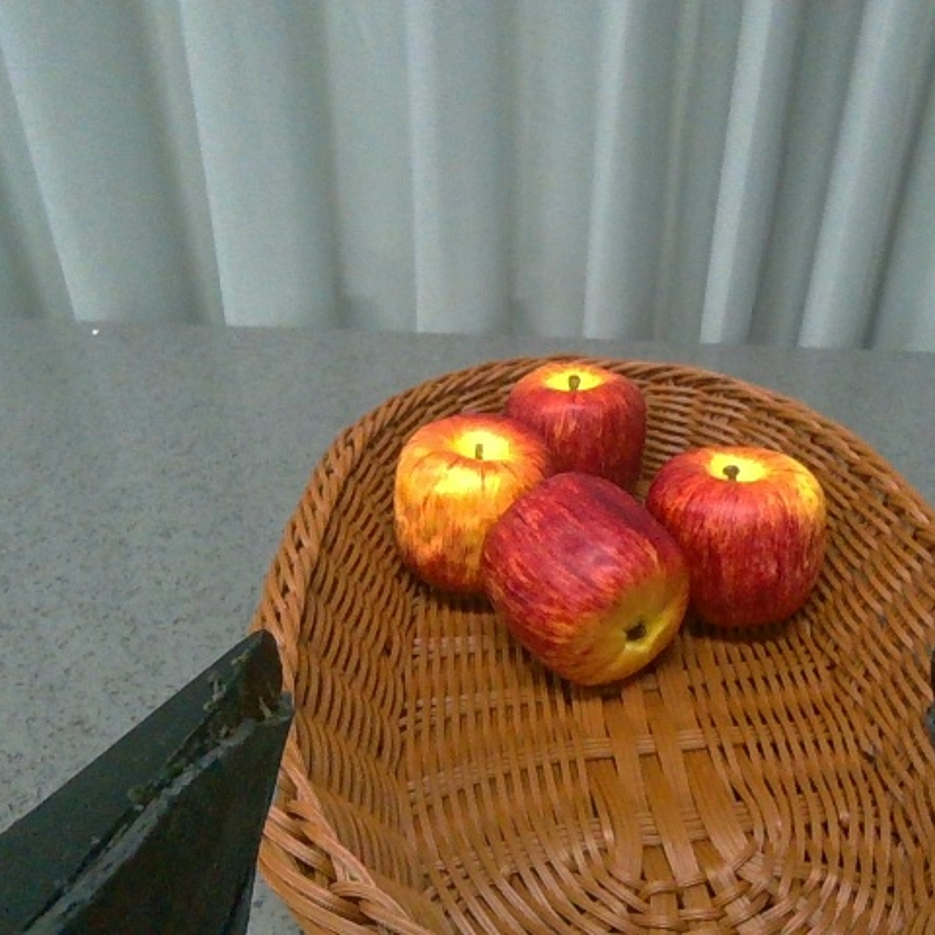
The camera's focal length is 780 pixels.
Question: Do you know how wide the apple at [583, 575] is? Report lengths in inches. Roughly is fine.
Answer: Roughly 3 inches

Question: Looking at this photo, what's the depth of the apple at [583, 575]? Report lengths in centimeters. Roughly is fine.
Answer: Roughly 25 centimeters

